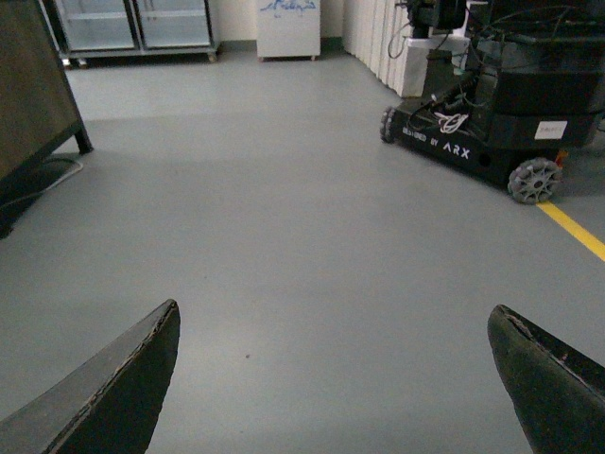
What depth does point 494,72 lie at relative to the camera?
3.446 ft

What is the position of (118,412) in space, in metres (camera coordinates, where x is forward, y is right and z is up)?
(0.072, -0.035, -0.035)

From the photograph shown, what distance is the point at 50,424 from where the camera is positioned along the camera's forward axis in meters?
0.06

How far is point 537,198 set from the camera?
116.7 centimetres

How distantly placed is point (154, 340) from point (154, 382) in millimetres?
10

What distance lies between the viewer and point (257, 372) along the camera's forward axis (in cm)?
70.9

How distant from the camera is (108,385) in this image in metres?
0.07

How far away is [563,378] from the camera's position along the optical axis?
74mm

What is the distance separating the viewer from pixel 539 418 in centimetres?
8.1

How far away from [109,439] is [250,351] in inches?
28.05

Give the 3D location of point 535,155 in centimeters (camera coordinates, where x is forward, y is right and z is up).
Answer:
(114.3, 71.3, 23.3)

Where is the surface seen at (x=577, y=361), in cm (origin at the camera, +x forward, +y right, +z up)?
(7.5, 5.5, -2.6)

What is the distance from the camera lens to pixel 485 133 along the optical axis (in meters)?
1.12

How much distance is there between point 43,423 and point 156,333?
27 millimetres

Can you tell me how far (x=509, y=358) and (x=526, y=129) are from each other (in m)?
1.17

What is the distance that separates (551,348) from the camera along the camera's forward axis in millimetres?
79

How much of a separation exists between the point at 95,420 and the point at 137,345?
16 millimetres
